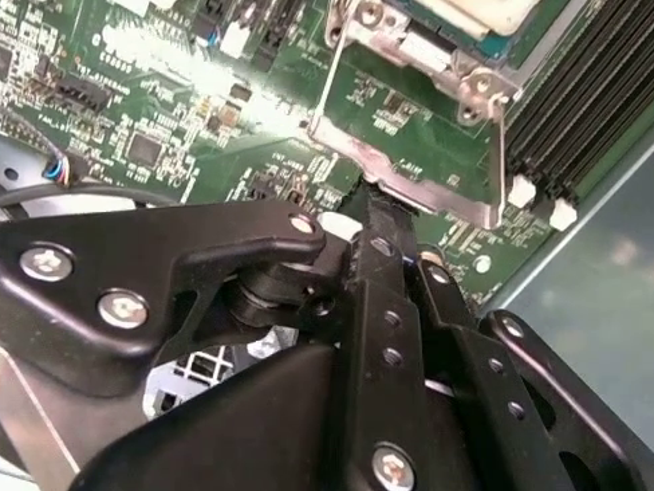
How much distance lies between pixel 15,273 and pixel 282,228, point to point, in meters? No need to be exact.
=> Roughly 0.05 meters.
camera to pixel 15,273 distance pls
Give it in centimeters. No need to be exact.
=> About 7 centimeters.
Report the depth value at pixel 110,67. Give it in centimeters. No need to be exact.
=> Close to 19 centimeters.
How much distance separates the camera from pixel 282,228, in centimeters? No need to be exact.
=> Maybe 11 centimeters.
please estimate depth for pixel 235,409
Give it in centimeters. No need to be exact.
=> It's 7 centimeters away.
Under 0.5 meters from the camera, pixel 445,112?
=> Yes
